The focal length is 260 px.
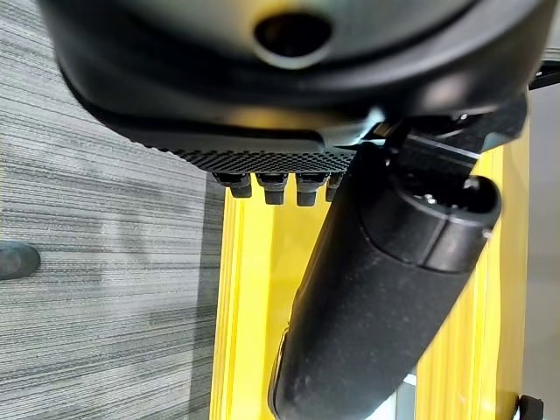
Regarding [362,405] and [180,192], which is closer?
[362,405]

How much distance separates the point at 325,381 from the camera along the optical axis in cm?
8.8

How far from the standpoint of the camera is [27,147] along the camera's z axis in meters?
0.464

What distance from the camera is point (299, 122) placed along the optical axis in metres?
0.055

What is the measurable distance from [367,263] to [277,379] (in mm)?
68

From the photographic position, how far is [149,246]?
1.971 ft

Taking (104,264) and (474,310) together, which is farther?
(104,264)

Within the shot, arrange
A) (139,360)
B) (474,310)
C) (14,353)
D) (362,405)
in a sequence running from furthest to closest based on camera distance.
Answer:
(139,360)
(14,353)
(474,310)
(362,405)

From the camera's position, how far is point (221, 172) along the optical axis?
0.114 m

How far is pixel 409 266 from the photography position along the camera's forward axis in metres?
0.064

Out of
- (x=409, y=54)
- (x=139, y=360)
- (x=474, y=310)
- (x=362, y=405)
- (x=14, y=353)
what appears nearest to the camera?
(x=409, y=54)

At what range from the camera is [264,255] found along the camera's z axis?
0.555m

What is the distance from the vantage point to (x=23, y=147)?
460 millimetres

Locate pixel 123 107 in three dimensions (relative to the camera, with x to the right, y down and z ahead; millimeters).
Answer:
(-32, -22, 51)

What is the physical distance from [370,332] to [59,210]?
62.0 cm

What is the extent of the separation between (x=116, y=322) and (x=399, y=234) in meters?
0.665

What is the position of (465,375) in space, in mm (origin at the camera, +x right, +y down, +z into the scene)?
(161, 144, 244)

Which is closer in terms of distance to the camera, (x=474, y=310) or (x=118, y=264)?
(x=474, y=310)

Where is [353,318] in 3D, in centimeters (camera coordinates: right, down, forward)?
(1.7, 2.8, 7.5)

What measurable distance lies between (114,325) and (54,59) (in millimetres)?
529

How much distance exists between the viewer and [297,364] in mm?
91

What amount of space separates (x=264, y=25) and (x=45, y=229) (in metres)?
0.626
